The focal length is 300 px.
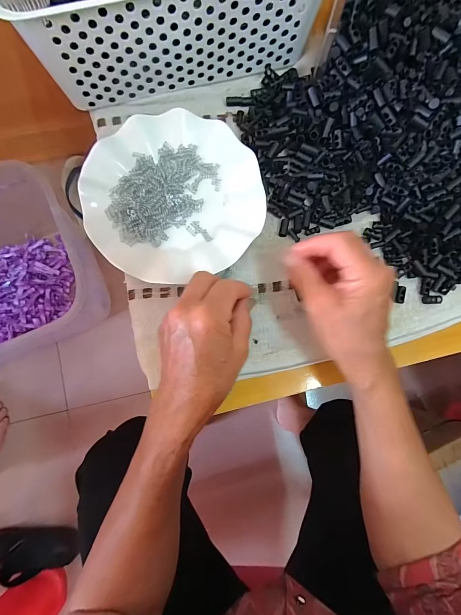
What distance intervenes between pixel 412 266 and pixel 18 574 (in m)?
0.99

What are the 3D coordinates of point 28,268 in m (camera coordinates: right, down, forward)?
(-0.511, -0.097, 0.763)

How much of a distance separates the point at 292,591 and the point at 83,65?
1.784ft

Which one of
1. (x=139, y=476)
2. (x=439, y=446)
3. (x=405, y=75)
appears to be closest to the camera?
(x=139, y=476)

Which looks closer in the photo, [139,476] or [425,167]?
[139,476]

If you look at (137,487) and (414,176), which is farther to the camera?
(414,176)

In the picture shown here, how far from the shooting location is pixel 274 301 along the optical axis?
12.71 inches

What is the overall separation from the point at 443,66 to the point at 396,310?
0.24 metres

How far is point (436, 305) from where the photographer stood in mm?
331

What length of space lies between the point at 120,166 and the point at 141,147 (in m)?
0.03

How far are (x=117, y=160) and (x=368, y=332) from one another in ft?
0.99

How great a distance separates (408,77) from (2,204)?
1033mm

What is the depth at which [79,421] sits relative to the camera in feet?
2.57

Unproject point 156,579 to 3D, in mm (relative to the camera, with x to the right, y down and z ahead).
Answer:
(-65, 239, 266)

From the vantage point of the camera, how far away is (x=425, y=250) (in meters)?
0.32

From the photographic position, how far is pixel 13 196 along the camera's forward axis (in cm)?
89.4

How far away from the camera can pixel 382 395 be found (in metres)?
0.24

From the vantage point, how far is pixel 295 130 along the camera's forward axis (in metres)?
0.33

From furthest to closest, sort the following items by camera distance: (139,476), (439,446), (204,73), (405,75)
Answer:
(439,446), (204,73), (405,75), (139,476)

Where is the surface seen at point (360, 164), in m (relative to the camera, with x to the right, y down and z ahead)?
(0.143, -0.157, 0.330)

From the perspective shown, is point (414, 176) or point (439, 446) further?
point (439, 446)

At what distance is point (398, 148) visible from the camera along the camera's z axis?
31.0 centimetres

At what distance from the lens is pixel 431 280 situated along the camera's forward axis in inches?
12.81
